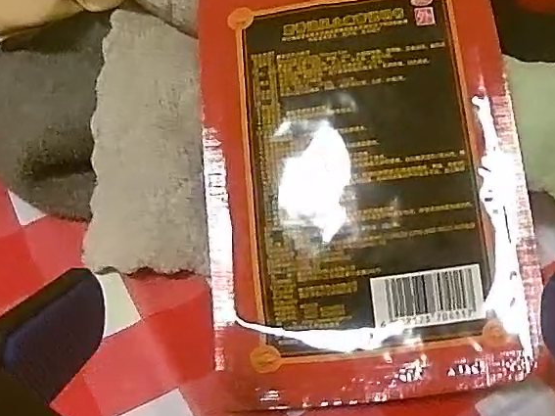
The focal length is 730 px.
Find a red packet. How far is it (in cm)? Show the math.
Location: (366, 185)
Edges: (206, 195), (521, 163)
Size in pixels = sqrt((521 - 206)**2 + (195 - 163)**2) = 317 px
Actual size ~ 10.9 cm
Distance = focal length * actual size / size in pixels = 730 * 10.9 / 317 = 25.1 cm
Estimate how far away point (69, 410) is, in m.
0.219
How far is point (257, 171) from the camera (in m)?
0.252
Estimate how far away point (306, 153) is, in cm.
25.1
